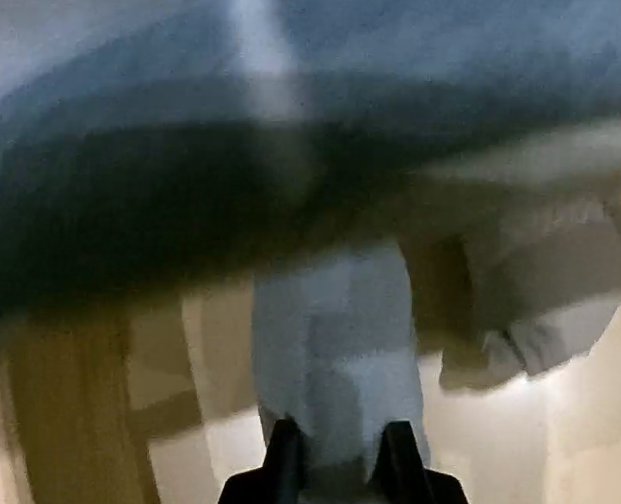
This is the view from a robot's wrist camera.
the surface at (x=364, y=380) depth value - 0.117 m
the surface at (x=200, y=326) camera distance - 0.187 m
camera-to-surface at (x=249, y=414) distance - 0.175 m
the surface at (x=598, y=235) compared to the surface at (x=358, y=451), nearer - The surface at (x=358, y=451)
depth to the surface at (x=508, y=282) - 0.175 m
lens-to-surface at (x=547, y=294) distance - 0.170 m
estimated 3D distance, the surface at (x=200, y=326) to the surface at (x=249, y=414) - 0.041 m
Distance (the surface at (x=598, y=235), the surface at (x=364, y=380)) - 0.127 m
